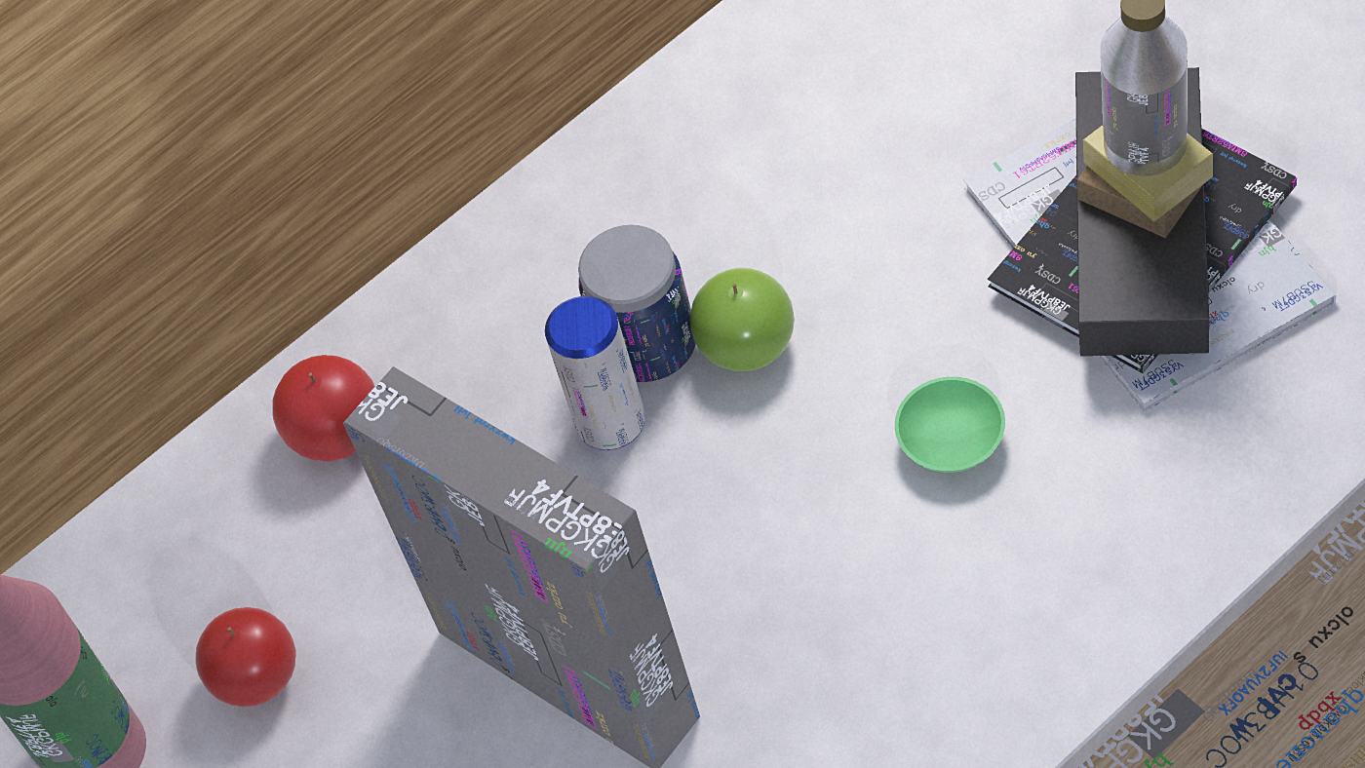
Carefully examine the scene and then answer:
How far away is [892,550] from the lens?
208.9 cm

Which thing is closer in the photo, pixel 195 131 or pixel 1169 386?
pixel 1169 386

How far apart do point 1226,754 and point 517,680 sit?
111.4 cm

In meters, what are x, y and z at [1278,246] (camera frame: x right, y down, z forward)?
(0.443, -0.103, 2.167)

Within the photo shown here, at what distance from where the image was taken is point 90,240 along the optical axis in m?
2.54

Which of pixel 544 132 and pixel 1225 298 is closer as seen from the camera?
pixel 1225 298

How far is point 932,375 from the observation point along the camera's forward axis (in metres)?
2.16

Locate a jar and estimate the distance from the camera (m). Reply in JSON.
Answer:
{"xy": [642, 296], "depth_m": 2.107}

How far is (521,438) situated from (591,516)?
0.39 metres

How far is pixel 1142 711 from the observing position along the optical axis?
9.795ft

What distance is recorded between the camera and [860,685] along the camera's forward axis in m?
2.03

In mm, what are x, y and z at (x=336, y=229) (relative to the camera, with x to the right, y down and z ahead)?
(-328, -147, 2769)

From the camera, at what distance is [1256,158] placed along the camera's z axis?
2199mm

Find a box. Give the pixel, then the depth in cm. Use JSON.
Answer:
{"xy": [527, 566], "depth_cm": 184.7}

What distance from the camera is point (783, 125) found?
2.31m

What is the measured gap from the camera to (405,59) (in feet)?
8.82

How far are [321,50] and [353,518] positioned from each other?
23.27 inches

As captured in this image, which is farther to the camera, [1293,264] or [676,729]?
[1293,264]

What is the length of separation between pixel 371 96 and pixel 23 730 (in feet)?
2.88
